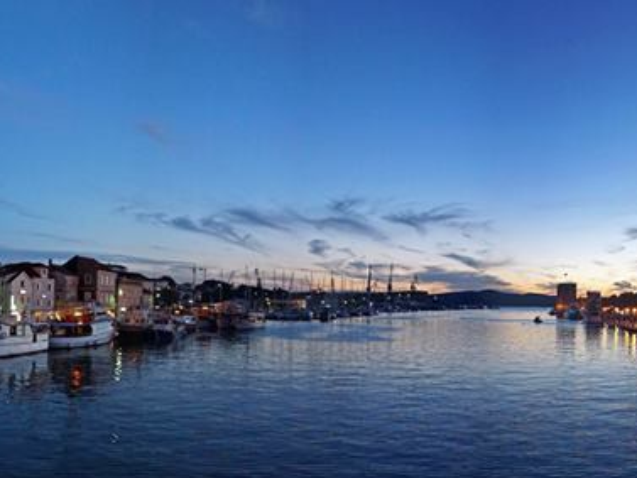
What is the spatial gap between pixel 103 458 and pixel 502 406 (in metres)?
17.3

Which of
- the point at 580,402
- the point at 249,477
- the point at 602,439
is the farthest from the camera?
the point at 580,402

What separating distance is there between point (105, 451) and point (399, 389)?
19.5 metres

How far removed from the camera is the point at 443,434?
87.2 feet

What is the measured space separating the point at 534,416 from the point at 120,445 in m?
15.4

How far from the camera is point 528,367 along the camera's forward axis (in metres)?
57.2

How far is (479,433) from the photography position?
2676 cm

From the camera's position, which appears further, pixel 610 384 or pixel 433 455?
pixel 610 384

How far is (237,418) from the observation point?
31385 mm

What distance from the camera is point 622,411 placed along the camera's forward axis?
103 ft

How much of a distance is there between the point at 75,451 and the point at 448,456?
36.3 ft

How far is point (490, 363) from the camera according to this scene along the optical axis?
198ft

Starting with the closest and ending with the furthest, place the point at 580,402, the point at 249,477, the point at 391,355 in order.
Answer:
the point at 249,477 < the point at 580,402 < the point at 391,355

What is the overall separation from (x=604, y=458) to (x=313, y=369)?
33.8 metres

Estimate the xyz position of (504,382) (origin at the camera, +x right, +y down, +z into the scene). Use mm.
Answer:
(10941, 8455, 44810)

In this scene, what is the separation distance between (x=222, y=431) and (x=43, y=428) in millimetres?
6306

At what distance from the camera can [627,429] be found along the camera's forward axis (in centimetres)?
2664

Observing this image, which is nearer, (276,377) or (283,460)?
(283,460)

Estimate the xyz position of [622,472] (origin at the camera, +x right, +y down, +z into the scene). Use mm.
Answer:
(8127, 6278, 19850)

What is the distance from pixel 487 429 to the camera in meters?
27.5

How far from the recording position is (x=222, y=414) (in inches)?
1277

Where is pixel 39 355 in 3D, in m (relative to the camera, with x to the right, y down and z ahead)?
(-21.19, 9.22, 67.14)

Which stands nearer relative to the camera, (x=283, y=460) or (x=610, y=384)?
(x=283, y=460)
